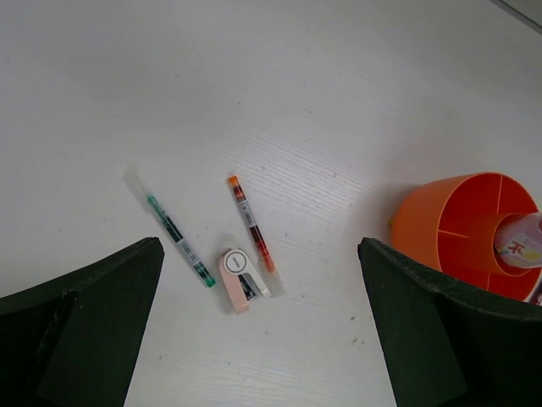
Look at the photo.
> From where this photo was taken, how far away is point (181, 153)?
34.7 centimetres
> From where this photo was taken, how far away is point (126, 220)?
33.0 centimetres
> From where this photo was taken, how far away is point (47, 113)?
31.3 centimetres
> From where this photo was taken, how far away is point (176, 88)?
34.8 centimetres
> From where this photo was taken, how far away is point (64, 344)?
8.2 centimetres
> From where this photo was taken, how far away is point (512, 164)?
47.7 centimetres
